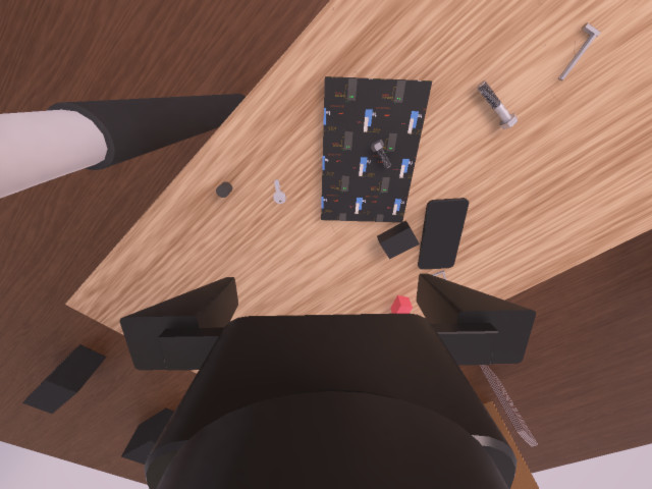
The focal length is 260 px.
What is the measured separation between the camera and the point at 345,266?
1.644 ft

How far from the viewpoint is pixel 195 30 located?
0.92 m

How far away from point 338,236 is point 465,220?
0.725ft

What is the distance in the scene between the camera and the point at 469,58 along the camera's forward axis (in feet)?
1.08

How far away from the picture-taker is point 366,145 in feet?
1.23

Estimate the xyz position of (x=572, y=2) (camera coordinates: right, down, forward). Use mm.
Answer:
(291, -286, 302)

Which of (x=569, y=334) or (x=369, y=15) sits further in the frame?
(x=569, y=334)

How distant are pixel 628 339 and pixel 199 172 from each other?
283.9cm

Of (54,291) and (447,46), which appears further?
(54,291)

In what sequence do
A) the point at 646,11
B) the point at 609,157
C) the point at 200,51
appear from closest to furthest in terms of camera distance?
the point at 646,11 < the point at 609,157 < the point at 200,51

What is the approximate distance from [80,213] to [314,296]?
1.45 m

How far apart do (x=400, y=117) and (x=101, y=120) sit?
1.361 feet

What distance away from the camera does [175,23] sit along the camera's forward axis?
2.987ft

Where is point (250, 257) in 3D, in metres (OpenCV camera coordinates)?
(-0.146, 0.024, 0.489)

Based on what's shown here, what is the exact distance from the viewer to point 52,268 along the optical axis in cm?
147.0

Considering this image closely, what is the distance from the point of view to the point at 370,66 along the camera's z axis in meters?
0.33

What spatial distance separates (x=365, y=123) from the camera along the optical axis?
0.36 m
